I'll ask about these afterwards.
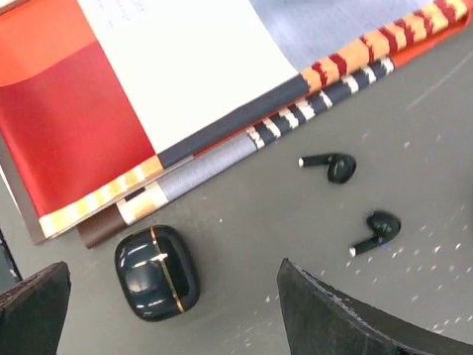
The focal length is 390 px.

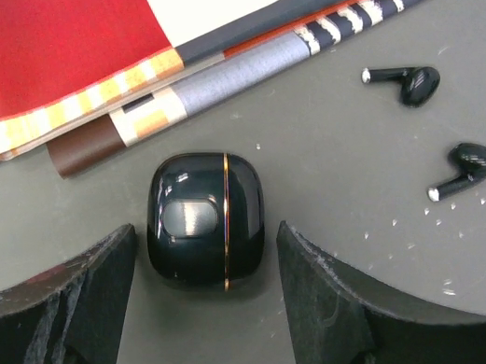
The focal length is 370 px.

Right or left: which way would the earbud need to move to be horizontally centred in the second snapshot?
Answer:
Left
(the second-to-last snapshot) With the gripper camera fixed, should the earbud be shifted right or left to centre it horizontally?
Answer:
Left
